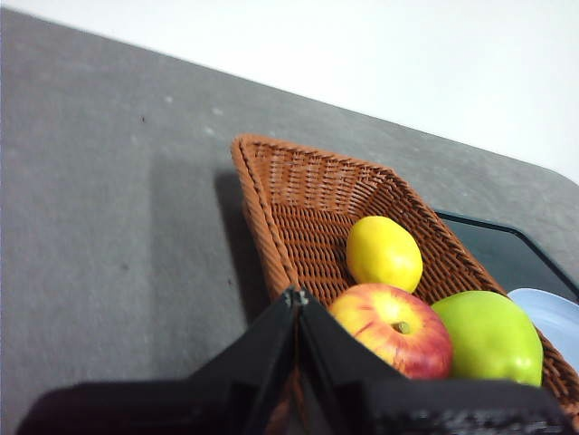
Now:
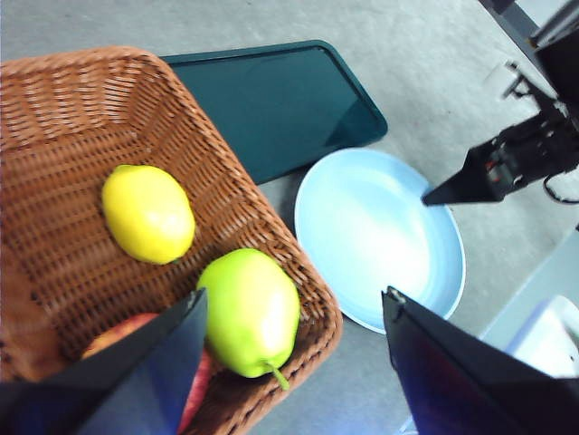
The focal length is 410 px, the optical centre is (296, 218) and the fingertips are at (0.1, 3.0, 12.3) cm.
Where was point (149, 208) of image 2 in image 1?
[389, 242]
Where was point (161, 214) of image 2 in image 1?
[398, 250]
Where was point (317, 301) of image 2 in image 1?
[556, 376]
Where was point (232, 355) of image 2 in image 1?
[474, 362]
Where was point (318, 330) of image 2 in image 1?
[565, 401]
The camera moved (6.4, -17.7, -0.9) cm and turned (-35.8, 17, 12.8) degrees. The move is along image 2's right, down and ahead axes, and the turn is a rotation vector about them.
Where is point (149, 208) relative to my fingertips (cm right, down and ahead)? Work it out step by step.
Same point in image 1: (389, 242)
Lens distortion: small
Without the rotation = (389, 242) rotated by (35.8, -17, -12.8) degrees = (239, -51)
Shift in y = -51 - 208 = -259 px
Pixels from centre = -51 - 218 = -269 px
Depth = (focal length * move down - pixels from centre * move ahead) / shift = (410 * (-17.7) - (-269) * (-0.9)) / (-259) = (-7257 - 242.1) / (-259) = -7499.1 / (-259) = 29.0 cm
Right of the camera = (x - centre x) * depth / focal length = (149 - 296) * 29.0 / 410 = -10.4 cm
Down from the camera = (y - centre y) * depth / focal length = (208 - 218) * 29.0 / 410 = -0.7 cm
Offset = (right, down, depth) - fingertips = (-10.4, -0.7, 29.0) - (0.1, 3.0, 12.3) = (-10.5, -3.7, 16.7) cm
Between the fingers? no
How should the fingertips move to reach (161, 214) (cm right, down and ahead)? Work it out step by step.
Same point in image 1: (398, 250)
Lens distortion: small
Without the rotation = (398, 250) rotated by (35.8, -17, -12.8) degrees = (250, -42)
Shift in y = -42 - 214 = -256 px
Pixels from centre = -42 - 218 = -260 px
Depth = (focal length * move down - pixels from centre * move ahead) / shift = (410 * (-17.7) - (-260) * (-0.9)) / (-256) = (-7257 - 234) / (-256) = -7491 / (-256) = 29.3 cm
Right of the camera = (x - centre x) * depth / focal length = (161 - 296) * 29.3 / 410 = -9.6 cm
Down from the camera = (y - centre y) * depth / focal length = (214 - 218) * 29.3 / 410 = -0.3 cm
Offset = (right, down, depth) - fingertips = (-9.6, -0.3, 29.3) - (0.1, 3.0, 12.3) = (-9.7, -3.3, 17.0) cm
Between the fingers? no
